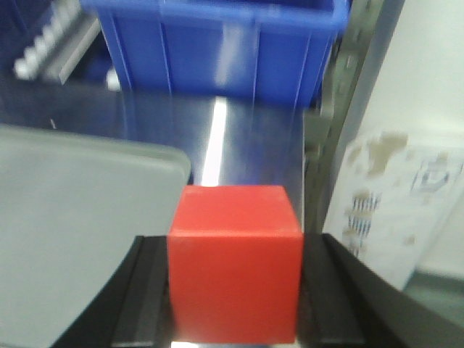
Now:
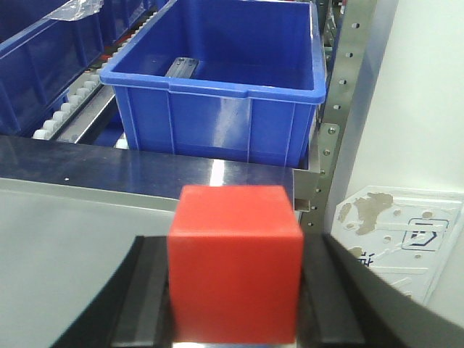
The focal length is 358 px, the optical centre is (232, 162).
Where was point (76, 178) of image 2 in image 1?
[64, 122]
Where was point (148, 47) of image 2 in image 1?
out of view
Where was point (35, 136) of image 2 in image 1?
[15, 68]
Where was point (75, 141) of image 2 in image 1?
[60, 77]
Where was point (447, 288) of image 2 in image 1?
[453, 229]
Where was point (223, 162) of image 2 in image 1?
[226, 106]
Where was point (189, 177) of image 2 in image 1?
[188, 124]
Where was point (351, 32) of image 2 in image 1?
out of view
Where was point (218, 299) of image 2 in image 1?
moved
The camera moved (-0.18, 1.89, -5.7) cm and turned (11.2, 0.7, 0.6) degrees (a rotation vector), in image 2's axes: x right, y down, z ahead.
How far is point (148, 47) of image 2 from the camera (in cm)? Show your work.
Match in image 1: out of view, so can't triangulate
Depth by eye ~ 71.2 cm
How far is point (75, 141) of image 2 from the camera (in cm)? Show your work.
Match in image 1: (60, 77)
Lens distortion: small
With the camera's turn undone = (60, 77) rotated by (-11.2, -0.7, -0.6) degrees = (59, 150)
Parallax in x = 59 - 75 = -16 px
Pixels from centre = 59 - 232 = -173 px
Depth = (focal length * move right - pixels from centre * move ahead) / parallax = (358 * (-0.18) - (-173) * (-5.7)) / (-16) = (-64.44 - 986.1) / (-16) = -1050.54 / (-16) = 65.7 cm
